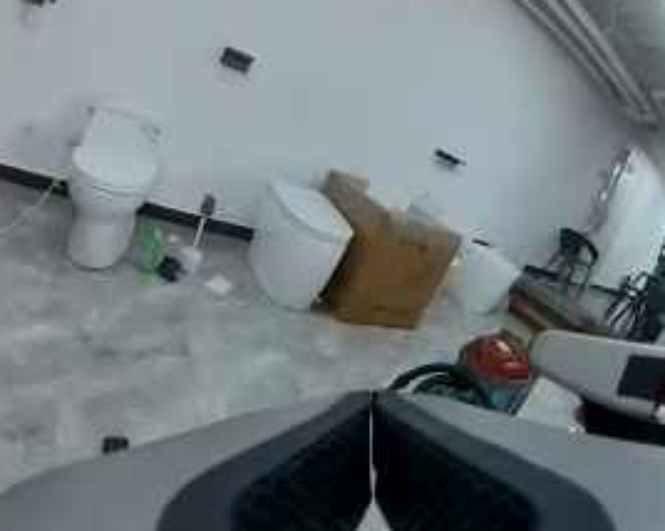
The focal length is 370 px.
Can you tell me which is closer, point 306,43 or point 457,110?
point 306,43

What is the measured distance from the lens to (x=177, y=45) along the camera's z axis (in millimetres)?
1772

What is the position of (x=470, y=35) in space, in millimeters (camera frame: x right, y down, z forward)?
(1026, -1719, 2375)

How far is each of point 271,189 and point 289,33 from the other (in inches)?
37.29

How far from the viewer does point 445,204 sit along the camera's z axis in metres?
3.08

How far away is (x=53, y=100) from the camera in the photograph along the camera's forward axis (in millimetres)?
1660

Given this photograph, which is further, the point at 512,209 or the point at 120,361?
the point at 512,209

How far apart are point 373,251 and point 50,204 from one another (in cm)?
174.8

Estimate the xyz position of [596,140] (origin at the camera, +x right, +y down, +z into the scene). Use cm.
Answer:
(308.7, -140.4, 359.8)

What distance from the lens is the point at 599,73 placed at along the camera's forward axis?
2878 millimetres

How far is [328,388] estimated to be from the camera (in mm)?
1491

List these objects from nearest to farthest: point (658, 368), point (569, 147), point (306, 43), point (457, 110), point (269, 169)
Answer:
point (658, 368) < point (306, 43) < point (269, 169) < point (457, 110) < point (569, 147)

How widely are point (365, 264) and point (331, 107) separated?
1.10 metres

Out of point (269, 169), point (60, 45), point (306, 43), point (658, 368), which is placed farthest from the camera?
point (269, 169)

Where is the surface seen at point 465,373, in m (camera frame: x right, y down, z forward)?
(0.487, 0.412, 1.340)

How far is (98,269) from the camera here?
1535 millimetres

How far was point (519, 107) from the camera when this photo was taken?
290.4 centimetres

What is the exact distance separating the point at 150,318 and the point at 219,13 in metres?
1.62

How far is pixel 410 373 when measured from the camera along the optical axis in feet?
4.76

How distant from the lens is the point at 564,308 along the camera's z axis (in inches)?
126.29

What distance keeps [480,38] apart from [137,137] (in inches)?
97.98

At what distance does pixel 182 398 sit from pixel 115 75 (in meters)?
1.69

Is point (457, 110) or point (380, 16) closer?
point (380, 16)
